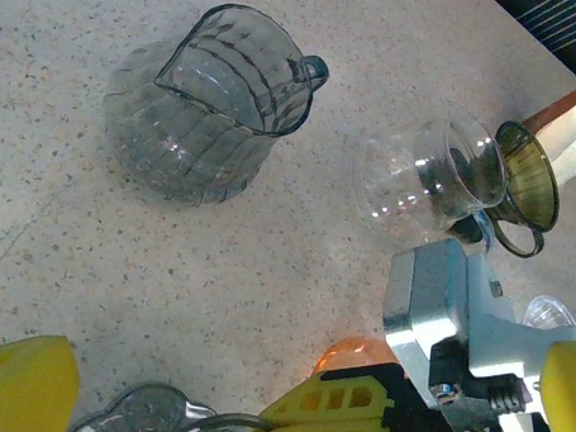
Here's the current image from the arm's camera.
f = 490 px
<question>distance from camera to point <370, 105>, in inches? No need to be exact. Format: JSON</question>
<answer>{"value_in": 18}</answer>
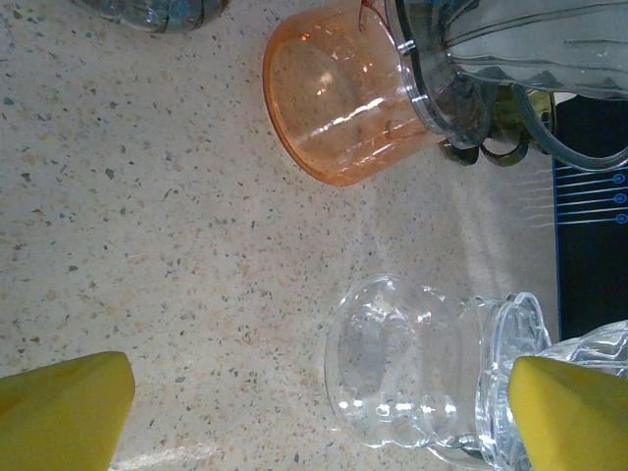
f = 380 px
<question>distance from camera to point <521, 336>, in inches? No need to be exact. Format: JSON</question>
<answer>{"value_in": 7}</answer>
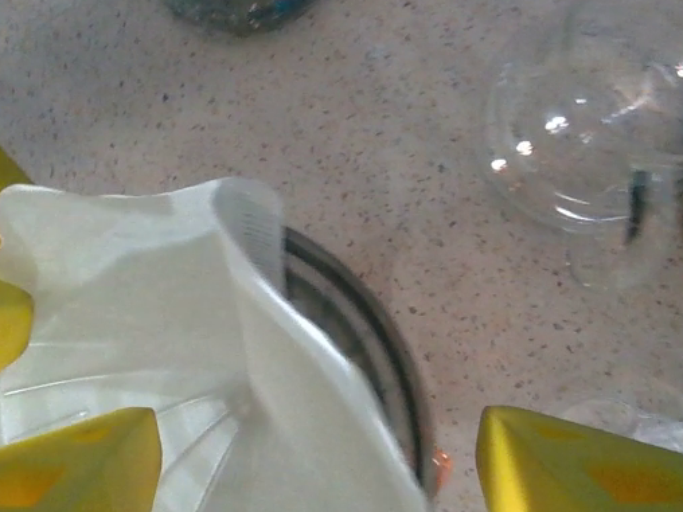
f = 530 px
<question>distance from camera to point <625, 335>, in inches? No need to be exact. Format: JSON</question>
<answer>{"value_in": 10}</answer>
